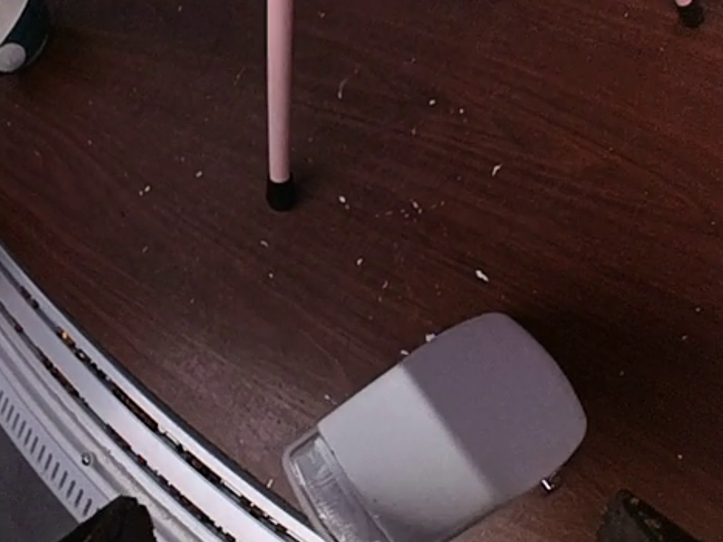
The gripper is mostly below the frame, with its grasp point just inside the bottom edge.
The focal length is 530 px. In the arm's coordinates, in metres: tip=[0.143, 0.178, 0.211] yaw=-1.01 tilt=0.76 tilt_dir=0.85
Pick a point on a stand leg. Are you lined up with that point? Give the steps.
Stand leg: pixel (689, 8)
Where the gripper would land, going straight down: (383, 525)
Offset right in the picture ≈ 0.185 m
Offset up in the picture ≈ 0.270 m
Picture right, in the arm's axes = (cos(yaw), sin(yaw)) = (cos(-1.01), sin(-1.01)) = (0.532, -0.847)
Picture up, in the arm's axes = (-sin(yaw), cos(yaw)) = (0.847, 0.532)
Move = offset right × picture right + offset up × picture up = 0.185 × (0.532, -0.847) + 0.270 × (0.847, 0.532) = (0.327, -0.013) m
Target = tip + move = (0.143, 0.178) + (0.327, -0.013) = (0.470, 0.165) m
Distance to move = √(0.327² + (-0.013)²) = 0.327 m
Lined up (within 0.02 m)? 0.327 ≥ 0.02, so no
